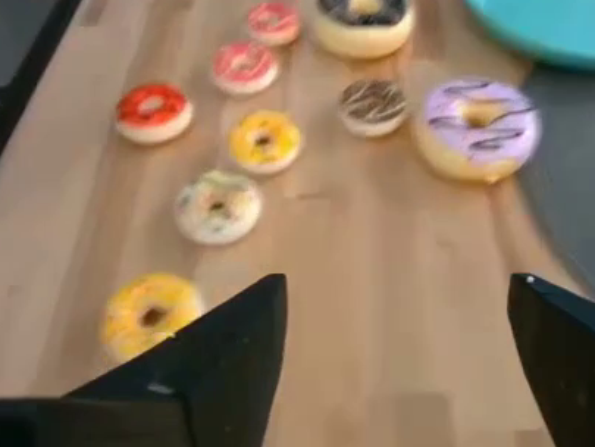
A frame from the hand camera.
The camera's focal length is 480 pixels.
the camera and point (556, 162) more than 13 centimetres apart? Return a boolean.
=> true
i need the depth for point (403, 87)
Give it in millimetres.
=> 363 millimetres
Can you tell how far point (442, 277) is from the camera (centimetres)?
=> 26.9 centimetres
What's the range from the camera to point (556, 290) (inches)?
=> 3.5 inches
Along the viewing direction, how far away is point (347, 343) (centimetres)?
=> 25.1 centimetres
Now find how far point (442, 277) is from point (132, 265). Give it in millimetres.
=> 177 millimetres
